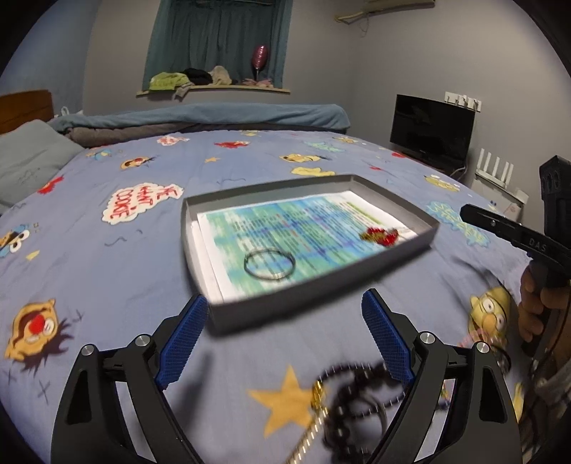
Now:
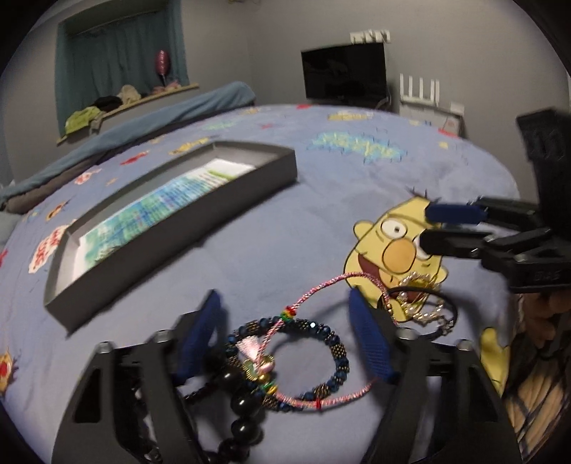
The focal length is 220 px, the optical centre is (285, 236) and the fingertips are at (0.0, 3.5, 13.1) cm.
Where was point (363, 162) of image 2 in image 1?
[467, 243]
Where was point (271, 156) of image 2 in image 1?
[414, 217]
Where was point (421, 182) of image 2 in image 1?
[502, 273]
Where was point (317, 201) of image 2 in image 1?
[452, 272]
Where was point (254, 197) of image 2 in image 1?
[412, 254]
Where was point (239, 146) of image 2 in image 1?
[380, 191]
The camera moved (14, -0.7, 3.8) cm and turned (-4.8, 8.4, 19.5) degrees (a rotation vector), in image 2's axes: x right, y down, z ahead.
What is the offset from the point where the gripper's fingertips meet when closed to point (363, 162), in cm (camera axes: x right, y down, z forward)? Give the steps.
In image 1: (467, 243)
Lens distortion: too large to triangulate
Depth ≈ 27.4 cm
Right of the camera ≈ 10.6 cm
Down from the camera ≈ -10.0 cm
From the fingertips = (right, down, depth) - fingertips = (10.6, -10.0, 27.4) - (0.0, 3.5, 13.1) = (10.6, -13.5, 14.3) cm
Between the fingers? no
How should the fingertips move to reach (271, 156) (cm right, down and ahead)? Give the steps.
In image 1: (414, 217)
Lens distortion: too large to triangulate
Depth ≈ 25.7 cm
Right of the camera ≈ -1.8 cm
Down from the camera ≈ -9.7 cm
From the fingertips = (right, down, depth) - fingertips = (-1.8, -9.7, 25.7) - (0.0, 3.5, 13.1) = (-1.8, -13.2, 12.6) cm
Between the fingers? no
